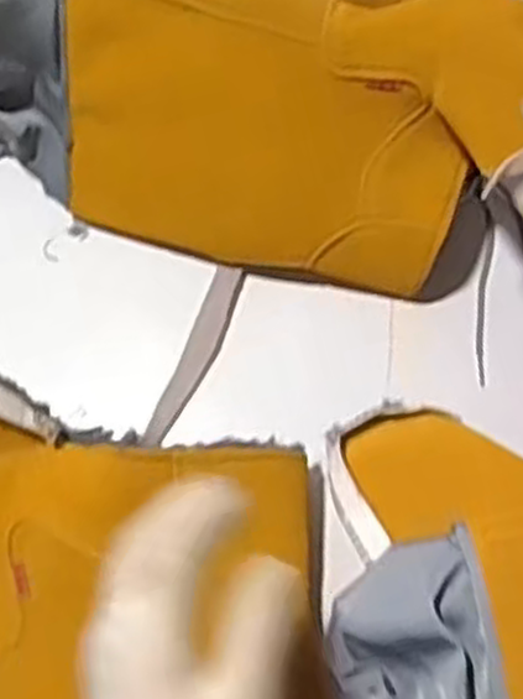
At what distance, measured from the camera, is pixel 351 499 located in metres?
0.463

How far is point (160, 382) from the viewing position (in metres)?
0.654

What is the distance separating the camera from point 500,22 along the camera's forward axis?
1.668 ft

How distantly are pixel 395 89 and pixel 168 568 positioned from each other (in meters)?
0.333

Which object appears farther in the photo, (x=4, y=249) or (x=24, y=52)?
(x=4, y=249)

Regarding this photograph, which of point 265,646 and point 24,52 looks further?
point 24,52

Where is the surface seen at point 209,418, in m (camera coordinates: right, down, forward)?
(-0.034, 0.044, 0.632)

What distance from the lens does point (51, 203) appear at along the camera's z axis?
0.697 m

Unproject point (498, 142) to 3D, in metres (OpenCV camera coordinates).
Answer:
(0.145, -0.127, 0.547)

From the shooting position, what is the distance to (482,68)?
526mm

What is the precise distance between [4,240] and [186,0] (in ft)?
0.826

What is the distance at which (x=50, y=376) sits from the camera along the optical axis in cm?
66.1

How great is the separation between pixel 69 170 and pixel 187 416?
0.195 meters

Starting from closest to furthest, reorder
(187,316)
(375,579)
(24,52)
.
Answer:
(375,579)
(24,52)
(187,316)

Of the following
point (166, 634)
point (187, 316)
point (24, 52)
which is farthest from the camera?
point (187, 316)

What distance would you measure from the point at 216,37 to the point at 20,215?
0.235m

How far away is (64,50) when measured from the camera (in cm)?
58.0

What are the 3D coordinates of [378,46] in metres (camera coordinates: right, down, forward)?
(0.071, -0.184, 0.537)

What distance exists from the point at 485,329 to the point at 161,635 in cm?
39.1

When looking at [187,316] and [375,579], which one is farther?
[187,316]

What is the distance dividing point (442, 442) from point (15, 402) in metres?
0.255

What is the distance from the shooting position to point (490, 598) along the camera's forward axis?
0.415 meters

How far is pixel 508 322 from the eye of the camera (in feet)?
2.172
